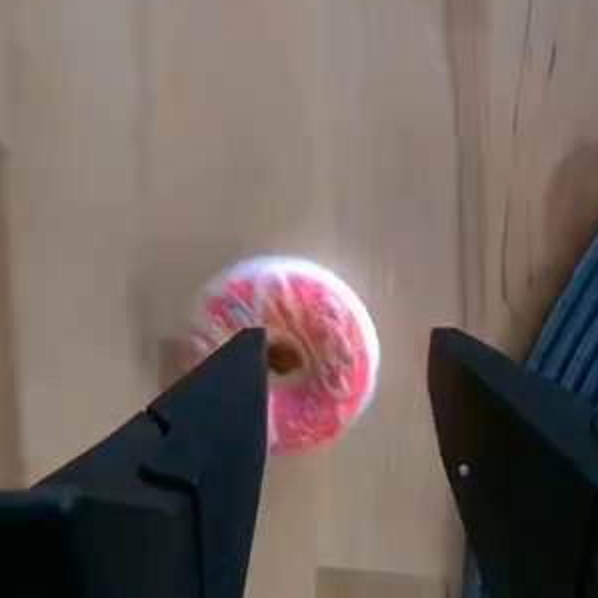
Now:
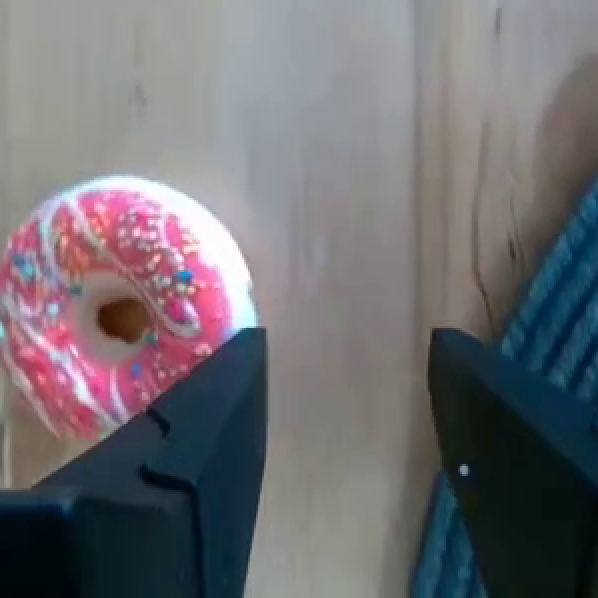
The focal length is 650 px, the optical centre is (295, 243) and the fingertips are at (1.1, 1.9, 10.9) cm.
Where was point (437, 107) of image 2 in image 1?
[473, 179]
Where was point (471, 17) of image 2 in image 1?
[495, 115]
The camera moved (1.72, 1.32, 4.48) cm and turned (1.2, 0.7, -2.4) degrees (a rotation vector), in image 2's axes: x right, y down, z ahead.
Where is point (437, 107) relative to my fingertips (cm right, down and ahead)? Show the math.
In image 1: (473, 179)
Lens distortion: small
With the camera's turn undone = (473, 179) rotated by (-1.2, -0.7, 2.4) degrees = (466, 200)
Disparity in y = 200 − 107 = 93 px
Pixels from centre = 200 − 243 = -43 px
Depth = (focal length × move down − pixels from centre × move ahead) ÷ disparity = (650 × 1.32 − (-43) × 4.48) ÷ 93 = (858 − (-192.64)) ÷ 93 = 1050.64 ÷ 93 = 11.3 cm
Right of the camera = (x − centre x) × depth ÷ focal length = (437 − 295) × 11.3 ÷ 650 = 2.5 cm
Down from the camera = (y − centre y) × depth ÷ focal length = (107 − 243) × 11.3 ÷ 650 = -2.4 cm
Offset = (right, down, depth) − fingertips = (2.5, -2.4, 11.3) − (1.1, 1.9, 10.9) = (1.4, -4.3, 0.4) cm
Between the fingers? no
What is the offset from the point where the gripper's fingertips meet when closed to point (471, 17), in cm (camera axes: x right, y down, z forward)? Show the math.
In image 1: (495, 115)
Lens distortion: small
With the camera's turn undone = (495, 115) rotated by (-1.2, -0.7, 2.4) degrees = (490, 138)
Disparity in y = 138 − 17 = 121 px
Pixels from centre = 138 − 243 = -105 px
Depth = (focal length × move down − pixels from centre × move ahead) ÷ disparity = (650 × 1.32 − (-105) × 4.48) ÷ 121 = (858 − (-470.4)) ÷ 121 = 1328.4 ÷ 121 = 11.0 cm
Right of the camera = (x − centre x) × depth ÷ focal length = (471 − 295) × 11.0 ÷ 650 = 3.0 cm
Down from the camera = (y − centre y) × depth ÷ focal length = (17 − 243) × 11.0 ÷ 650 = -3.8 cm
Offset = (right, down, depth) − fingertips = (3.0, -3.8, 11.0) − (1.1, 1.9, 10.9) = (1.9, -5.7, 0.1) cm
Between the fingers? no
